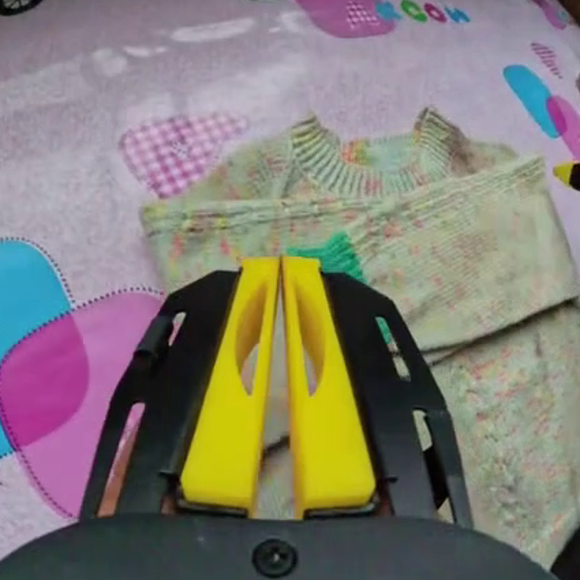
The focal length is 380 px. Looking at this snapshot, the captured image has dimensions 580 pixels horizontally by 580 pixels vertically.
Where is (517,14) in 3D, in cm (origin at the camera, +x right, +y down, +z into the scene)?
(42.0, -48.0, 51.0)

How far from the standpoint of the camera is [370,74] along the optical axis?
0.316 meters

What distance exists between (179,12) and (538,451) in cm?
47.9

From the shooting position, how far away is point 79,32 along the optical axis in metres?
0.234

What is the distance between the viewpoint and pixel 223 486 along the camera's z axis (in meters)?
0.064

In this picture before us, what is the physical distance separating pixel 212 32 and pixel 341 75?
11.8 centimetres

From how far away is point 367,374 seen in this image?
0.086 metres

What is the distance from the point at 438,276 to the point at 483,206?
0.291ft

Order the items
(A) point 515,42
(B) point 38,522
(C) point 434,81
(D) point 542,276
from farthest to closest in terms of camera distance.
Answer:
1. (A) point 515,42
2. (C) point 434,81
3. (D) point 542,276
4. (B) point 38,522

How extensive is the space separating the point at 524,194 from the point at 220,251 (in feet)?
0.948

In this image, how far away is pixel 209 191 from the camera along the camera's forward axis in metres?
0.224

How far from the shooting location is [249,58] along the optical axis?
0.276 m

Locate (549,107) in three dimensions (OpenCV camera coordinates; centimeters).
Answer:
(37.0, -24.8, 43.5)

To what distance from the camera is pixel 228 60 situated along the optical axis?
0.269 m

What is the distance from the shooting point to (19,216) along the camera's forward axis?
0.194 metres

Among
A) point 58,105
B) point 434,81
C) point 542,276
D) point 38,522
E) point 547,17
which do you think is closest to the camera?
point 38,522

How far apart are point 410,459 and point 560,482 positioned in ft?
1.104

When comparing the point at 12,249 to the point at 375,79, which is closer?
the point at 12,249

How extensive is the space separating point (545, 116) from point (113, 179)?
52.4 cm

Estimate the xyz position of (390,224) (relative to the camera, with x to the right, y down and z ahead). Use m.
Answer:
(0.069, -0.044, 0.254)

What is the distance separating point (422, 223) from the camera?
0.861ft

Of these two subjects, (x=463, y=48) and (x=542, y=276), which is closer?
(x=542, y=276)

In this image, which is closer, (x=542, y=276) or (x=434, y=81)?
(x=542, y=276)
